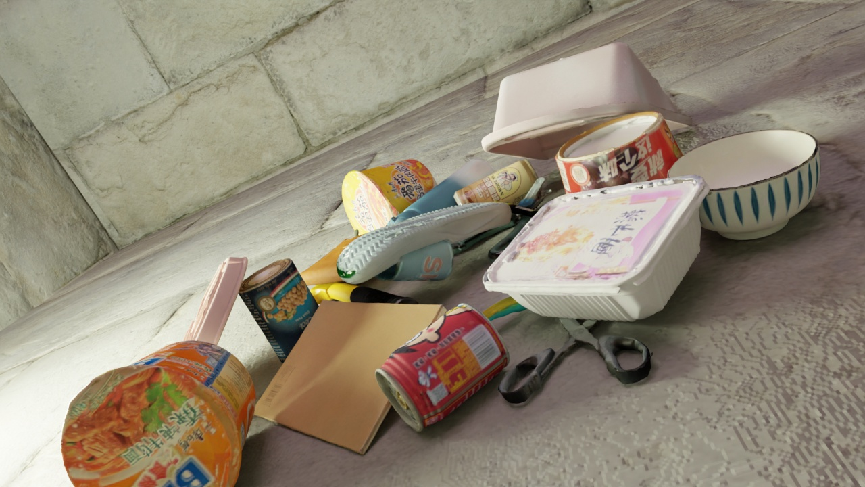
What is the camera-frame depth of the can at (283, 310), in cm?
75.4
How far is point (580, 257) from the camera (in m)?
0.499
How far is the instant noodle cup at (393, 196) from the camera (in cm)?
99.0
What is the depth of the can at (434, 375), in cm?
50.7
